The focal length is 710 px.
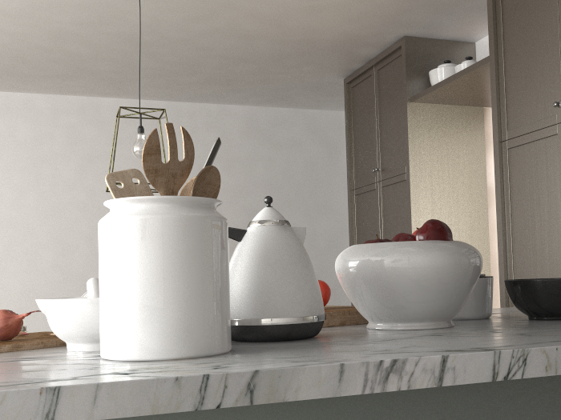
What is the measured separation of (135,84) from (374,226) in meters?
2.19

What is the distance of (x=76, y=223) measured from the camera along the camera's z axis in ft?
19.4

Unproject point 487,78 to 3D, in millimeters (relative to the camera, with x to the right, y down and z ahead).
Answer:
(1189, -760, 4046)

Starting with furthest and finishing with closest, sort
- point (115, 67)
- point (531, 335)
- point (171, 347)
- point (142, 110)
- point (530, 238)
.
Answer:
point (142, 110), point (115, 67), point (530, 238), point (531, 335), point (171, 347)

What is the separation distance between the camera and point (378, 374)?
0.81 metres

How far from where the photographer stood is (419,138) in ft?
15.0

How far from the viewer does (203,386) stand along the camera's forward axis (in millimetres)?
748

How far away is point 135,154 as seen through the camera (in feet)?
11.2

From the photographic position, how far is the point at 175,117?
6.24 metres

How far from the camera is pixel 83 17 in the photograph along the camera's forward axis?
4268mm

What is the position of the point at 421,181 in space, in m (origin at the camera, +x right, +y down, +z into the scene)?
(0.91, -0.19, 4.56)

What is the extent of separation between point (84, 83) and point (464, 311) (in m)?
4.78

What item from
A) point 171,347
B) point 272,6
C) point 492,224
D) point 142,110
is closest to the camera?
point 171,347

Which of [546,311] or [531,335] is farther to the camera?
[546,311]

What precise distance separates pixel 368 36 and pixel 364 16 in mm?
361

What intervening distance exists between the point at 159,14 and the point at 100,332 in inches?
140

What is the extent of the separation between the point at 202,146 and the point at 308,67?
1.41 meters

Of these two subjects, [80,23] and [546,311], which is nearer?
[546,311]

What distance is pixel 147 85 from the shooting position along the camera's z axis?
5.72 m

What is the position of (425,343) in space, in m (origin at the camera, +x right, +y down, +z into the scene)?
(0.20, 0.19, 0.98)

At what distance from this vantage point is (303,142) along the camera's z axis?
6.56m

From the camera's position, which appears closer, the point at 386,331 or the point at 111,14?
the point at 386,331

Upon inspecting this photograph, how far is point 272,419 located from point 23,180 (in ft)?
17.7
